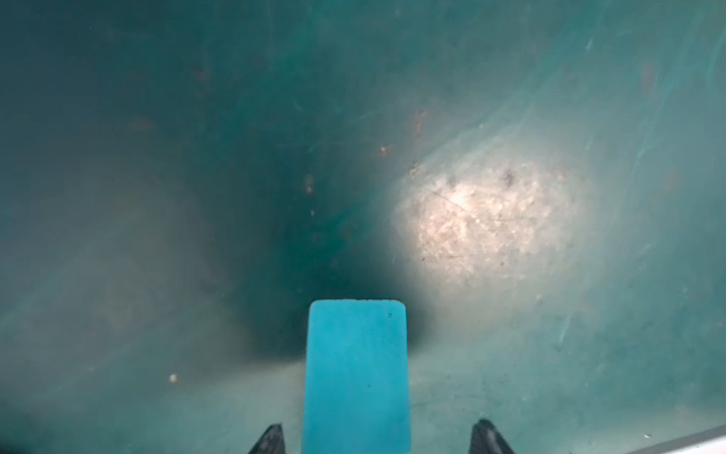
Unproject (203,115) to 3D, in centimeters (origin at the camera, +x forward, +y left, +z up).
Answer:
(8.7, 3.8, 2.5)

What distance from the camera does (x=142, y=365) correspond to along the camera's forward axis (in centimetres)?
11.0

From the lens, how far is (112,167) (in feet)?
0.294

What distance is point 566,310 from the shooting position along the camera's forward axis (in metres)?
0.116

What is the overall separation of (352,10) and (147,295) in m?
0.089

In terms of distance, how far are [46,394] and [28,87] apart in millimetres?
84

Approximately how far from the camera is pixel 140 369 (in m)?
0.111

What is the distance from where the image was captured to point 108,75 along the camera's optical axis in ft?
0.272

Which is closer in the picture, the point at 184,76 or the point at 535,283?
the point at 184,76

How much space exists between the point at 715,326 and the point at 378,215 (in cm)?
13.3

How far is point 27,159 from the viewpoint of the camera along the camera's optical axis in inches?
3.45

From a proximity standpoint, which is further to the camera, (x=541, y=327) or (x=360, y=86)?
(x=541, y=327)

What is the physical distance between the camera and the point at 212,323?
0.351ft

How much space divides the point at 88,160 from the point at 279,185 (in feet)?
0.146

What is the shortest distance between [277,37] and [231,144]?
0.026m

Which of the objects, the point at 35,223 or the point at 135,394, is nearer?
the point at 35,223

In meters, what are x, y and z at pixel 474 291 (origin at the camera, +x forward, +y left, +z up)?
(0.111, -0.036, -0.019)

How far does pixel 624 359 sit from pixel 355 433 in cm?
10.5

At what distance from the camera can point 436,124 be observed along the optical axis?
92mm

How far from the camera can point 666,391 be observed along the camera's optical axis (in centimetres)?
13.4

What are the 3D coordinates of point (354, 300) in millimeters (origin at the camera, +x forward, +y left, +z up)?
(105, 2, -21)
